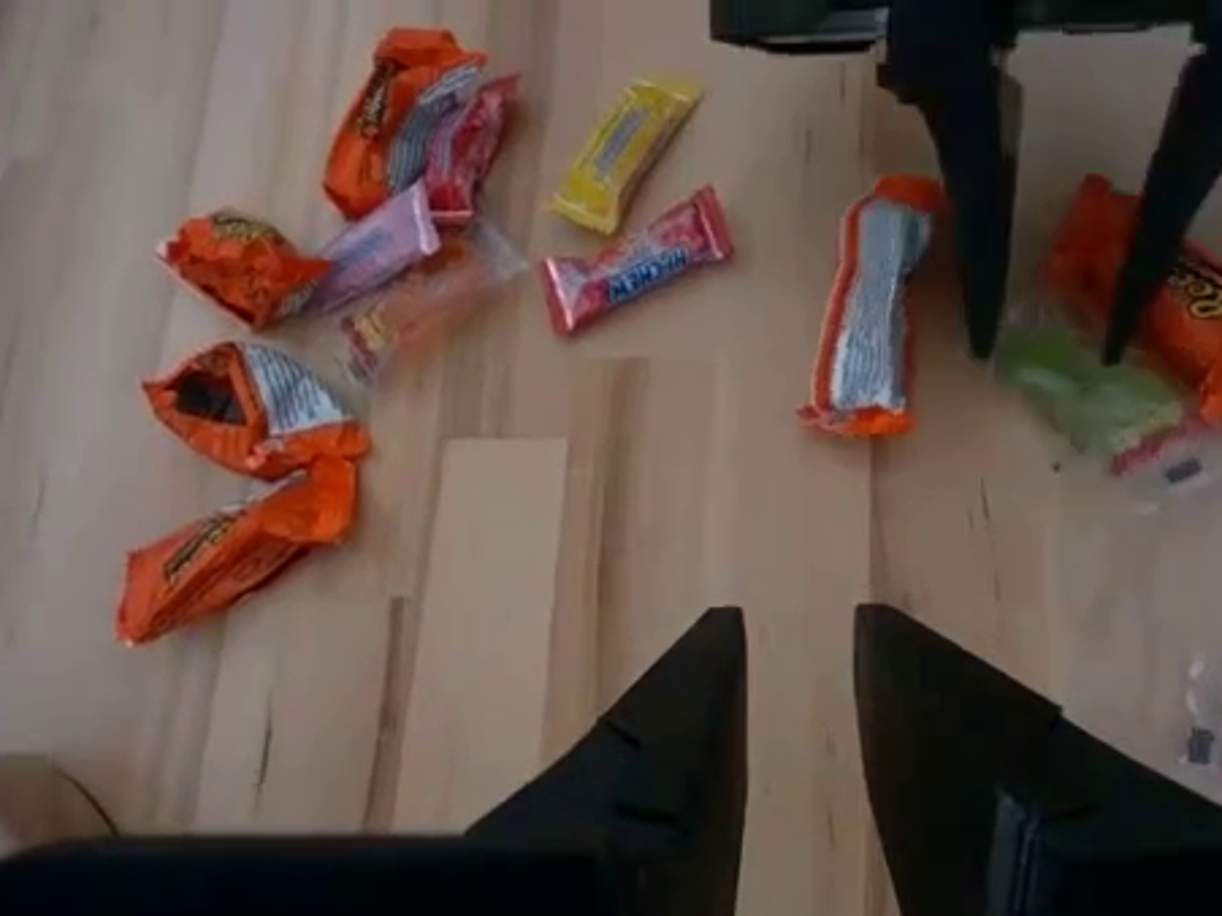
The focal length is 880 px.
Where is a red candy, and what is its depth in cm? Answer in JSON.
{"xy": [597, 283], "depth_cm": 27.4}
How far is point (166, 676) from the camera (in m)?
0.28
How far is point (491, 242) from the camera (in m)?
0.29
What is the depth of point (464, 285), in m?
0.28
